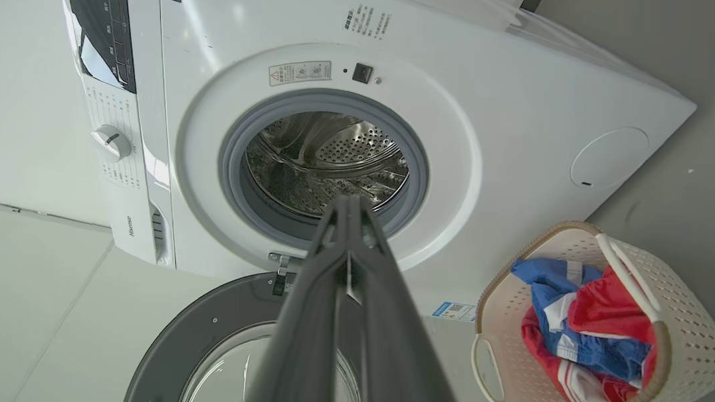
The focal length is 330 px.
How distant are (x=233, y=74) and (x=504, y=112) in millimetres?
352

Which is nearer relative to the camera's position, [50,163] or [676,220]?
[676,220]

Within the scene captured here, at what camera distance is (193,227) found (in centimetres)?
58.1

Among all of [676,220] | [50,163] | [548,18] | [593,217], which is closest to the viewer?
[676,220]

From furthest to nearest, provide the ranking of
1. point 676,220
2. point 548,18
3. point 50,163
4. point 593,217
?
point 50,163
point 548,18
point 593,217
point 676,220

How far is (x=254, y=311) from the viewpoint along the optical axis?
1.943 ft

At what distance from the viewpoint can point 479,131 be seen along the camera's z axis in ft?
1.474

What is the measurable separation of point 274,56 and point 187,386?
20.64 inches

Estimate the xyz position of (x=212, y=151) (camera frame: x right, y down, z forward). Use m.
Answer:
(-0.218, -0.076, 0.483)

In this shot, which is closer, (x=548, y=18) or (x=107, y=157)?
(x=107, y=157)

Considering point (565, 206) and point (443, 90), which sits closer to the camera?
point (443, 90)

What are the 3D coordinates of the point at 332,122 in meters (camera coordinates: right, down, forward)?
(-0.068, -0.210, 0.865)

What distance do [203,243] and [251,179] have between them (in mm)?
154

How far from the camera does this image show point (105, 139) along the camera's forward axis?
1.477 feet

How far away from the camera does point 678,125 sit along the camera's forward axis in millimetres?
455

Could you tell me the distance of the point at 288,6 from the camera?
33.9 cm

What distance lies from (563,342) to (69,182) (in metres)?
1.689

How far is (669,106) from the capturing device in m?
0.435

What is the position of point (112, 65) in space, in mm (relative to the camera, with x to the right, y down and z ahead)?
(-312, -173, 393)

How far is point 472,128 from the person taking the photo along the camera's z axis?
1.466ft

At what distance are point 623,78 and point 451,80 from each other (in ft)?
0.713

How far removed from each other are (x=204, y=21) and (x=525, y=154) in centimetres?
45.0

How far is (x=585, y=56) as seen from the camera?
0.402m
